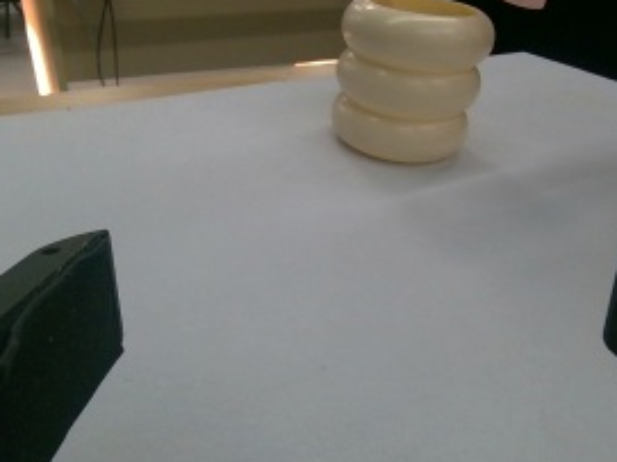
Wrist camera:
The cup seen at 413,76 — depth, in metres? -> Approximately 0.321 m
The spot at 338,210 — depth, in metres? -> Approximately 0.296 m
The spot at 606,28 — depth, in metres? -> Approximately 0.749 m
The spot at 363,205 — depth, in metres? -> Approximately 0.304 m
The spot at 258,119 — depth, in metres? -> Approximately 0.404 m
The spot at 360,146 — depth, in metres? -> Approximately 0.354 m
